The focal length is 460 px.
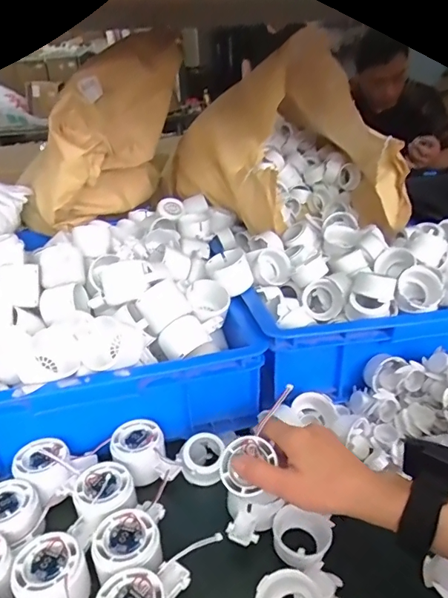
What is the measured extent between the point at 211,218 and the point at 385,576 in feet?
1.98

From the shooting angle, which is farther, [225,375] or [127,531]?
[225,375]

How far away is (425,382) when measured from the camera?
1.813 feet

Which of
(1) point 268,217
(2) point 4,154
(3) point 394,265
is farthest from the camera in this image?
(2) point 4,154

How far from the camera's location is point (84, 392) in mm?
495

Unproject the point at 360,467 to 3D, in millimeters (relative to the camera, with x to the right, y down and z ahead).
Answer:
(115, 141, 388)

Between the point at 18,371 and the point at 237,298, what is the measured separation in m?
0.28

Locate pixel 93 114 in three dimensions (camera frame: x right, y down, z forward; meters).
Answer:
(-0.229, -0.323, 0.806)

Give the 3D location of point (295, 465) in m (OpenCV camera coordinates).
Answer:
(0.062, 0.144, 0.400)

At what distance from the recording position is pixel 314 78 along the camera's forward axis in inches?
32.88

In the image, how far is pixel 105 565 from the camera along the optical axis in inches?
15.42

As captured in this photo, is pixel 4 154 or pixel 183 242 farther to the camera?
pixel 4 154

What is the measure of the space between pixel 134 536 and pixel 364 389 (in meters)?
0.32

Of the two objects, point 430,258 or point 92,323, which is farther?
point 430,258

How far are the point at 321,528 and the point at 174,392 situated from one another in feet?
0.69

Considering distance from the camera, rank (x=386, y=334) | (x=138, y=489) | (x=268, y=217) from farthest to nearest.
(x=268, y=217), (x=386, y=334), (x=138, y=489)

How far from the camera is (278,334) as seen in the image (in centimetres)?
53.6

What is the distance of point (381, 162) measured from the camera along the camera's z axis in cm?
79.3

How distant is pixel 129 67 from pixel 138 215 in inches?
10.62

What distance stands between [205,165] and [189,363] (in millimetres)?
480

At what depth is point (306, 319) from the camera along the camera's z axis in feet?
1.95

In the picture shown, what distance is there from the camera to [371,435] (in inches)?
21.26

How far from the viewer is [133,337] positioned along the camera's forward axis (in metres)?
0.53
